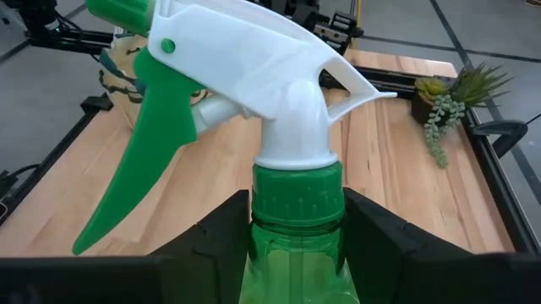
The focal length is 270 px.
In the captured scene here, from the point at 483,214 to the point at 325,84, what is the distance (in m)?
0.378

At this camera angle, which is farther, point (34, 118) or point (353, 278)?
point (34, 118)

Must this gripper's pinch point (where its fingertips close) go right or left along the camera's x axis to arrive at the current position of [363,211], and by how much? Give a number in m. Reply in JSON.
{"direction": "right", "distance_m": 0.018}

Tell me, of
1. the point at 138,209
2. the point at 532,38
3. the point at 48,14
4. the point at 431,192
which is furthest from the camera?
the point at 532,38

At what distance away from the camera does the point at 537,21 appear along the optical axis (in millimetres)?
2988

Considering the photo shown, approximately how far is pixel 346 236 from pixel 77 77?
2.413m

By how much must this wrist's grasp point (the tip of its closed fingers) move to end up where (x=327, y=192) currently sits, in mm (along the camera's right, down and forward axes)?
(7, -7, -28)

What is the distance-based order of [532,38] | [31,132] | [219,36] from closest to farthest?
[219,36]
[31,132]
[532,38]

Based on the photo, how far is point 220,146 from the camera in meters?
0.494

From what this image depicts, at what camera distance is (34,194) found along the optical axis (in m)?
0.413

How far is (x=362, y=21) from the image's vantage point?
2831 mm

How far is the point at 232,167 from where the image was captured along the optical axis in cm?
46.5

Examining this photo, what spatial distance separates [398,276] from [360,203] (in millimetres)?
28

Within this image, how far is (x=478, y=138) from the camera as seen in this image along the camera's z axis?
0.517m

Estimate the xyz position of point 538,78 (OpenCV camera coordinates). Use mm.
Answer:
(2266, -633, 2286)

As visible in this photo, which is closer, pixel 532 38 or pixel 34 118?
pixel 34 118

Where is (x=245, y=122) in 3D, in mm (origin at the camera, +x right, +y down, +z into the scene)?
(-44, -60, 536)

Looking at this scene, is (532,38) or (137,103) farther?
(532,38)

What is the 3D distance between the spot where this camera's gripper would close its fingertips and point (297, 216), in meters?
0.029

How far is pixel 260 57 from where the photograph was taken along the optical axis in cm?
7.6

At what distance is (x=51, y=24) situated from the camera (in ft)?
2.133

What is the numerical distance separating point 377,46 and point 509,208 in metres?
2.446

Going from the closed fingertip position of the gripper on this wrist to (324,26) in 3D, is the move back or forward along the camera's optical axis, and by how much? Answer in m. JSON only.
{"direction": "forward", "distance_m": 0.275}

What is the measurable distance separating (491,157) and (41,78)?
255.3 cm

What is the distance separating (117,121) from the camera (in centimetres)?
52.1

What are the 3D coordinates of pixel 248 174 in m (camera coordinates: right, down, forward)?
(-0.032, 0.035, 0.457)

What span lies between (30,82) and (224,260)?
8.301 ft
